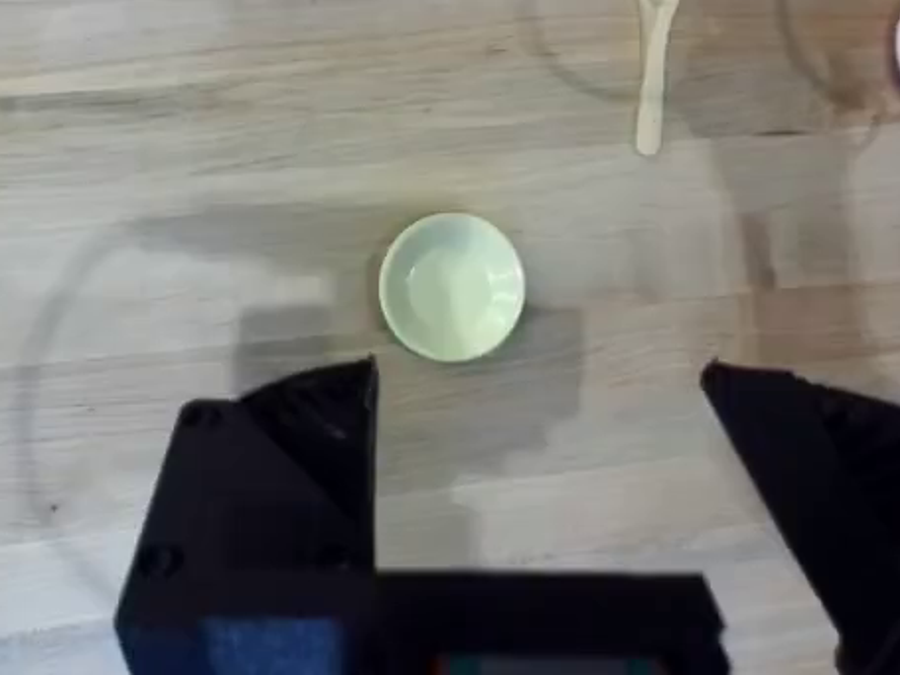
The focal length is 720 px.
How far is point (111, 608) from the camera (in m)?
0.382
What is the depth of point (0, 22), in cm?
36.3
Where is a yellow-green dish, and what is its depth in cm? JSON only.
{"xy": [450, 287], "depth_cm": 39.3}
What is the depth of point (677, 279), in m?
0.414
